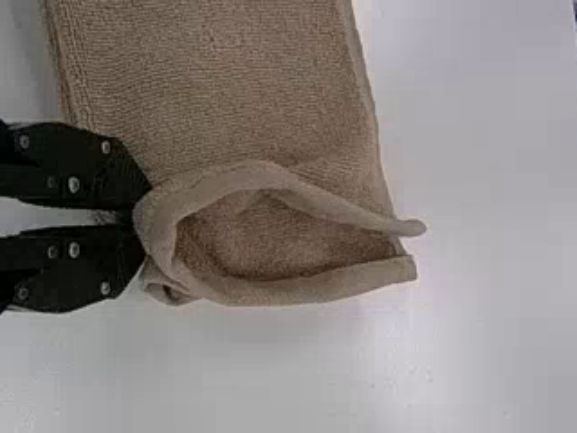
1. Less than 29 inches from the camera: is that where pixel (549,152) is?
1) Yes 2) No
1)
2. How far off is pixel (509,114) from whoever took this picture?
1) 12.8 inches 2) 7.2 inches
1)
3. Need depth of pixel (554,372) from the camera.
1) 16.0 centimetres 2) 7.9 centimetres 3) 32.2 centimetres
3)
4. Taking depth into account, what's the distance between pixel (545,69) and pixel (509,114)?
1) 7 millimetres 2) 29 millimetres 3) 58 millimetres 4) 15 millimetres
3)
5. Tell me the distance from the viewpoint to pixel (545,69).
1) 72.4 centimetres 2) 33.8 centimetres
2)
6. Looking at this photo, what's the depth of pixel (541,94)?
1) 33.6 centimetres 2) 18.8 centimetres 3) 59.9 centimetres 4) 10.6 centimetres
1)
